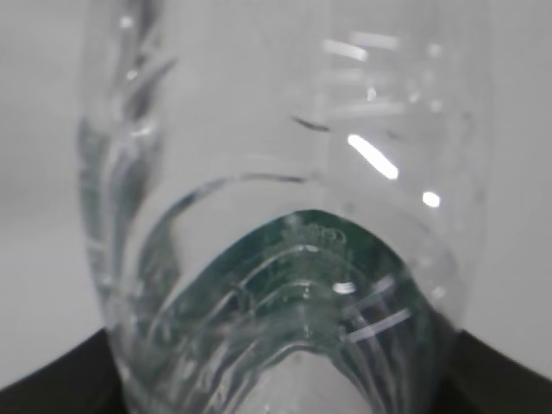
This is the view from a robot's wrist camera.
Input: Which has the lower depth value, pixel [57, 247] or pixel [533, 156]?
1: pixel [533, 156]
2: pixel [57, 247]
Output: 2
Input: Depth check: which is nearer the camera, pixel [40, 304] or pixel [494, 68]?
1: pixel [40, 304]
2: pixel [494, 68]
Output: 1
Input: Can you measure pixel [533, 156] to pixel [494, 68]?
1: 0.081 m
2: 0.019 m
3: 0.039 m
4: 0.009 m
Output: 1
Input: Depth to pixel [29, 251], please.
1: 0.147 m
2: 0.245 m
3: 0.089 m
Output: 2
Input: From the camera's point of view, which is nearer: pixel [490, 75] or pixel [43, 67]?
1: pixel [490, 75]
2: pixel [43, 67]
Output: 2
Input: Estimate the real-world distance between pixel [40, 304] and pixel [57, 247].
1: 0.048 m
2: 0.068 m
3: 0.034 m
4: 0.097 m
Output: 3
